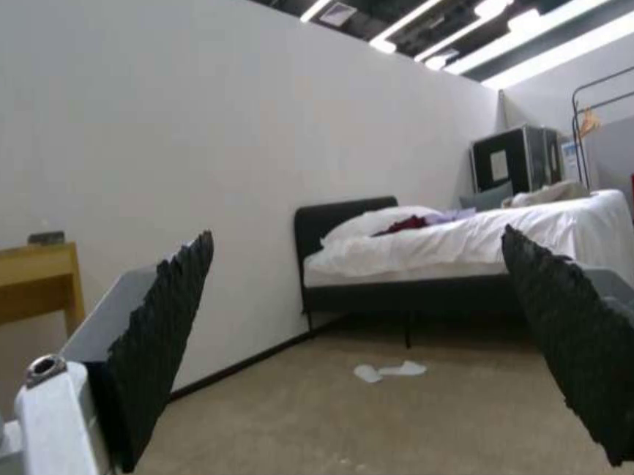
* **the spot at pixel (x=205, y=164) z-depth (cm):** 246
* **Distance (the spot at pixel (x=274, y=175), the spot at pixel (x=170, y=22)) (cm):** 102
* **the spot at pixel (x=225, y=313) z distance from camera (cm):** 246
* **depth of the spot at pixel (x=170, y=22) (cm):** 241
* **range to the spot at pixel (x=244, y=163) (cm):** 265
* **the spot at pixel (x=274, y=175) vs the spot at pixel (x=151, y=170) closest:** spot at pixel (x=151, y=170)
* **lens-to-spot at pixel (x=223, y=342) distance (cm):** 243
